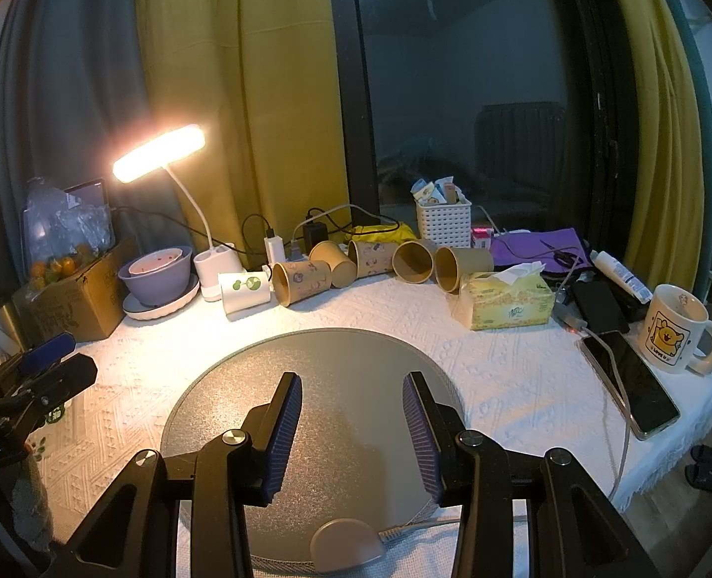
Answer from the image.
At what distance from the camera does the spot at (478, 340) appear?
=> 36.2 centimeters
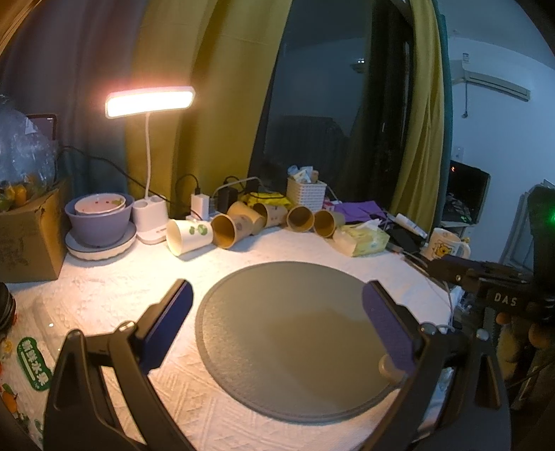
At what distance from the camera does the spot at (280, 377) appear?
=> 20.0 centimeters
